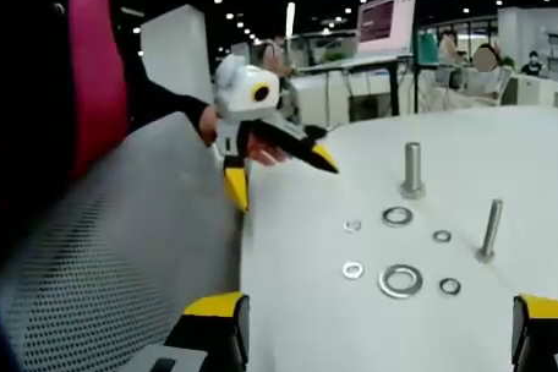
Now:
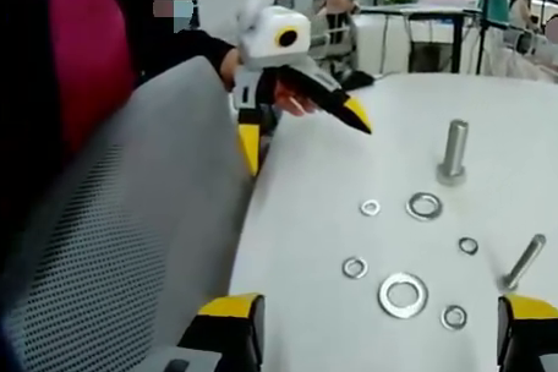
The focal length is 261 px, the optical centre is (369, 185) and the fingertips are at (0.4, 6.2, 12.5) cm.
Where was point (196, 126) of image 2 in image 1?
[183, 173]
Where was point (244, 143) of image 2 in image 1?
[232, 184]
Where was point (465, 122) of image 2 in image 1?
[417, 143]
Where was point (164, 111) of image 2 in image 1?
[158, 156]
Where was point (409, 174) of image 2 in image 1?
[378, 195]
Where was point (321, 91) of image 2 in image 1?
[291, 140]
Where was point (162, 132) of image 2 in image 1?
[158, 173]
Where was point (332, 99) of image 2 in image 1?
[301, 147]
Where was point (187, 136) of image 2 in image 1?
[179, 180]
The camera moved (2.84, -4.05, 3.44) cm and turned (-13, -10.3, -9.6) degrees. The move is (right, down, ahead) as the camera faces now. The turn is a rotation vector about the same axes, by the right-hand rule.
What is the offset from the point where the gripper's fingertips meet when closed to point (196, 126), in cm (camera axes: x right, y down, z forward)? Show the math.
Match in image 1: (183, 173)
Lens distortion: noticeable, but triangulation still works here
Without the rotation = (183, 173) rotated by (13, 10.3, 9.6) degrees = (248, 91)
Shift in x = 248 - 196 = 52 px
Pixels from centre = 248 - 369 = -121 px
Depth = (focal length * move right - pixels from centre * move ahead) / shift = (261 * 2.84 - (-121) * 3.44) / 52 = (741.24 - (-416.24)) / 52 = 1157.48 / 52 = 22.3 cm
Right of the camera: about -18.1 cm
Down from the camera: about -6.2 cm
Offset = (right, down, depth) - fingertips = (-18.1, -6.2, 22.3) - (0.4, 6.2, 12.5) = (-18.5, -12.4, 9.8) cm
If I closed now, would that point be between the fingertips? no
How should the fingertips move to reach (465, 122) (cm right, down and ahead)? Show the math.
Match in image 1: (417, 143)
Lens distortion: small
Without the rotation = (417, 143) rotated by (13, 10.3, 9.6) degrees = (485, 89)
Shift in y = 89 - 122 = -33 px
Pixels from centre = 89 - 185 = -96 px
Depth = (focal length * move down - pixels from centre * move ahead) / shift = (261 * (-4.05) - (-96) * 3.44) / (-33) = (-1057.05 - (-330.24)) / (-33) = -726.81 / (-33) = 22.0 cm
Right of the camera: about 8.7 cm
Down from the camera: about -5.7 cm
Offset = (right, down, depth) - fingertips = (8.7, -5.7, 22.0) - (0.4, 6.2, 12.5) = (8.3, -11.9, 9.5) cm
If I closed now, would that point be between the fingertips? no
